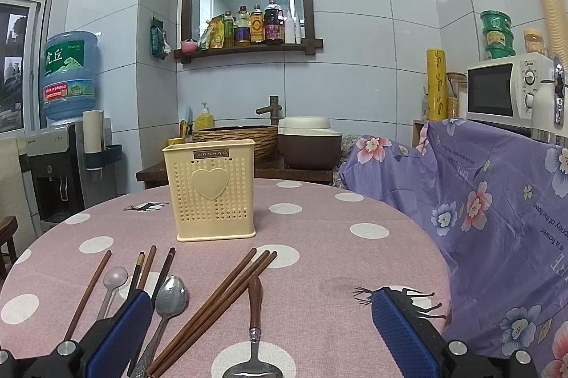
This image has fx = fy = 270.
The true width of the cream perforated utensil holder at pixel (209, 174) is 0.130 meters.
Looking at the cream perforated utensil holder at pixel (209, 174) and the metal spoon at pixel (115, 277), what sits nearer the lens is the metal spoon.
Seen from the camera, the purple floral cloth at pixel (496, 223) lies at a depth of 0.533 meters.
